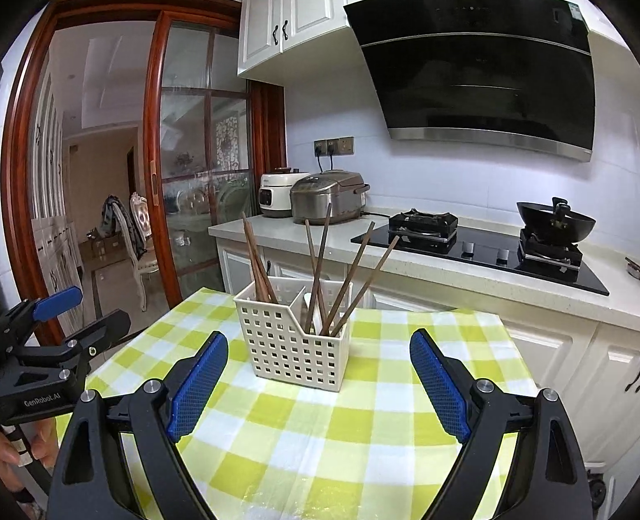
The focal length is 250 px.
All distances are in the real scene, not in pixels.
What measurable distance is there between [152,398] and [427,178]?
119.4cm

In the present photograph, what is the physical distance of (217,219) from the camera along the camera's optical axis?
1.394 meters

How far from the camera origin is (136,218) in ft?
8.188

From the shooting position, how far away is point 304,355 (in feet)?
1.073

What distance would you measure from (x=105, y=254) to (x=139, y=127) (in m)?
2.605

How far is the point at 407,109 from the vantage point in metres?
0.853

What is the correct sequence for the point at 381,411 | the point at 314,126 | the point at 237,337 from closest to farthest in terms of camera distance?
the point at 381,411 → the point at 237,337 → the point at 314,126

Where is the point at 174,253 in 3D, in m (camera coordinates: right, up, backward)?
(-0.769, 0.038, -1.189)

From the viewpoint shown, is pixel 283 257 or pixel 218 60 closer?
pixel 283 257

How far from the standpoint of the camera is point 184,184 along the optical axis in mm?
1167

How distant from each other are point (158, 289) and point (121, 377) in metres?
2.542

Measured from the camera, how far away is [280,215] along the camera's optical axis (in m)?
1.246

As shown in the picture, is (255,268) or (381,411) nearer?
(381,411)

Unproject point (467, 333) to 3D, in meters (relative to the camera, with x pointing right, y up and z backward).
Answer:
(0.303, -0.150, -0.444)

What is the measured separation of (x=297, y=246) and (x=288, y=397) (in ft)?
1.770

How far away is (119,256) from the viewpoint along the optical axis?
369.8cm

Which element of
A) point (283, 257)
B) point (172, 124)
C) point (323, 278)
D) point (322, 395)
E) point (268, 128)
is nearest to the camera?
point (322, 395)

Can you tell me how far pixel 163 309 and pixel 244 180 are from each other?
58.00 inches

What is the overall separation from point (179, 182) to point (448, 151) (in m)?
1.312

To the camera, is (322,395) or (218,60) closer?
(322,395)

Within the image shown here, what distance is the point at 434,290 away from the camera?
0.578 metres

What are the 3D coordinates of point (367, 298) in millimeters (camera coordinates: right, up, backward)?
(140, -113, -727)

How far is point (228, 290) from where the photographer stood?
1.268m
